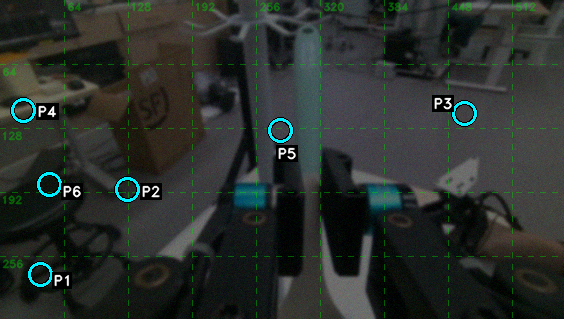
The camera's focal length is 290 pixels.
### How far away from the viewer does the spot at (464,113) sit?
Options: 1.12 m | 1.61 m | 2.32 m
2.32 m

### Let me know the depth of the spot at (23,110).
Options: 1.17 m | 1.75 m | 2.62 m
1.17 m

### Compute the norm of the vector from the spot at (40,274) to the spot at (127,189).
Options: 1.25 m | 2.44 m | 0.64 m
0.64 m

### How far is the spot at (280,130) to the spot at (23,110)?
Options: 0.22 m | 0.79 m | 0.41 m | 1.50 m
1.50 m

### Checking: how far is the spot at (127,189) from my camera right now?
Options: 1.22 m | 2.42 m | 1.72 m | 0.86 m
1.72 m

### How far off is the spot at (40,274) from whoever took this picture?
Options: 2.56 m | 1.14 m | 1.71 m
1.14 m

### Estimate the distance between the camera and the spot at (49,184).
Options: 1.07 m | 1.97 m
1.07 m

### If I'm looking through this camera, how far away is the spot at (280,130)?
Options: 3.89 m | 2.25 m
2.25 m

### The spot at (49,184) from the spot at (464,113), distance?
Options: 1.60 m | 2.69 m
2.69 m

